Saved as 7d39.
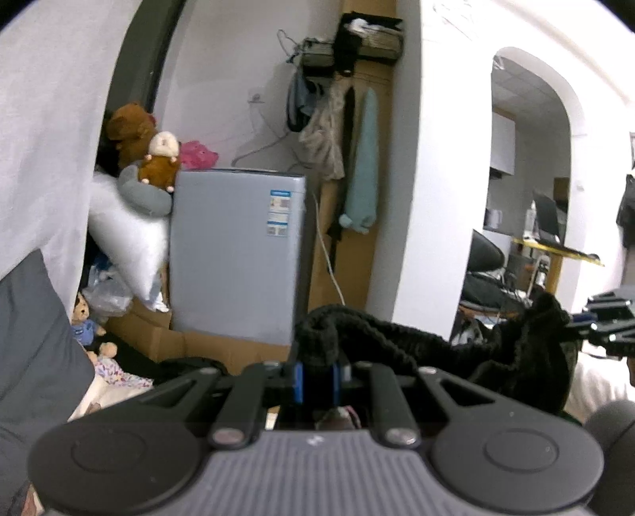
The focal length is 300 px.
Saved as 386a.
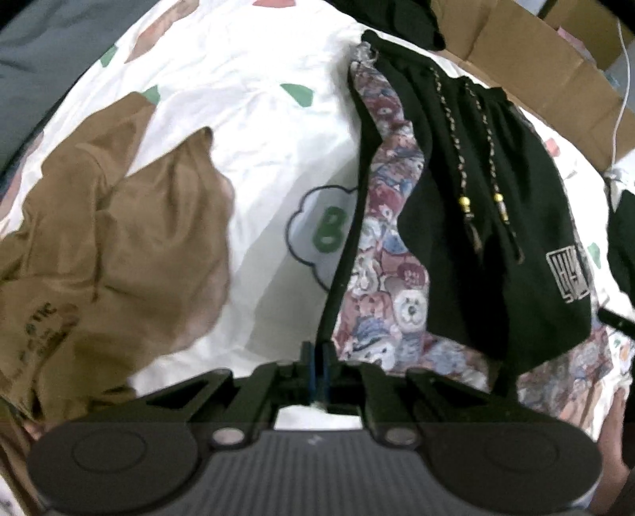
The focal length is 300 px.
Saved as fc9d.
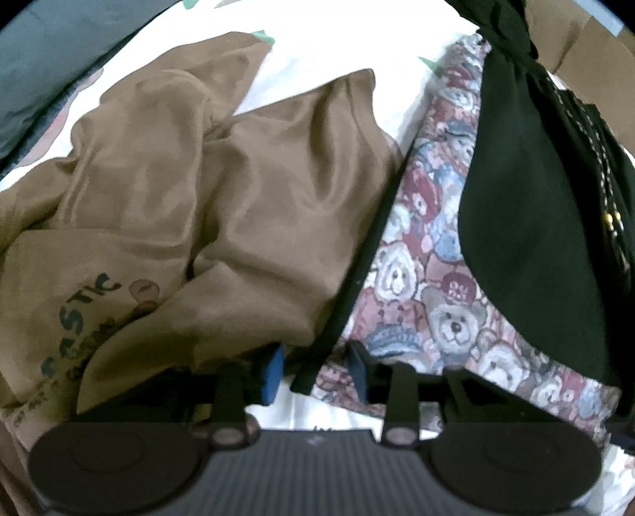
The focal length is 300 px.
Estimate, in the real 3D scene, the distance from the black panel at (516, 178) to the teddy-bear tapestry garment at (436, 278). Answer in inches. 5.4 inches.
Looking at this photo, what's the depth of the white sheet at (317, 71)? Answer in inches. 8.8 inches.
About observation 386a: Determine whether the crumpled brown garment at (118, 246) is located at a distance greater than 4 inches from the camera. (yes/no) Yes.
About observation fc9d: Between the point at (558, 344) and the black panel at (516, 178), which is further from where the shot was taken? The black panel at (516, 178).
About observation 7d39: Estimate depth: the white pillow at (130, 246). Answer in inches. 32.3 inches.
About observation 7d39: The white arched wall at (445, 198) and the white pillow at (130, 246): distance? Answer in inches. 40.3 inches.
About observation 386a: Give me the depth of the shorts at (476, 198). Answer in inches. 11.7 inches.
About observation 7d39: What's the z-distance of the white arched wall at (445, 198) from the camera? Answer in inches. 32.3 inches.
